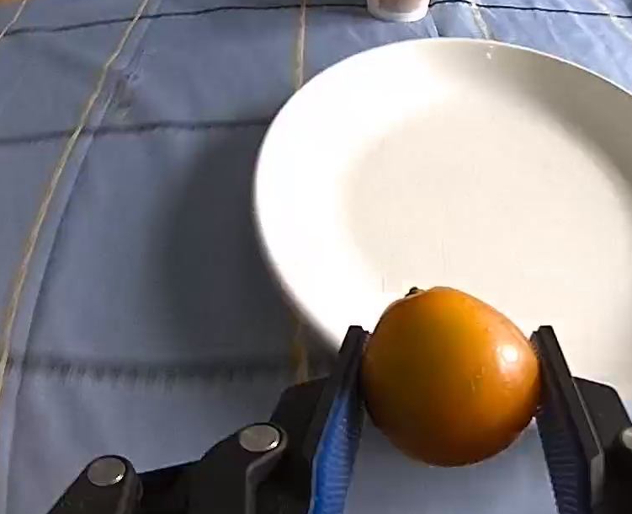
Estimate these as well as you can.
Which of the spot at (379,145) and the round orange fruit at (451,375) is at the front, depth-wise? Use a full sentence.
Between the spot at (379,145) and the round orange fruit at (451,375), the one more in the foreground is the round orange fruit at (451,375).
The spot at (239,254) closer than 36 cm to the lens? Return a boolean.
True
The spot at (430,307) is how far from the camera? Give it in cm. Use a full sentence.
The camera sees the spot at (430,307) at a depth of 10.3 cm.
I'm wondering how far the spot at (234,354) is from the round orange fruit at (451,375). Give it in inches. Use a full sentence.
The vector from the round orange fruit at (451,375) to the spot at (234,354) has a length of 5.9 in.
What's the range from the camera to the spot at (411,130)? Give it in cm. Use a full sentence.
The depth of the spot at (411,130) is 30.3 cm.
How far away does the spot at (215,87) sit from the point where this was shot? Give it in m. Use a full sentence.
From the lens, the spot at (215,87) is about 0.349 m away.
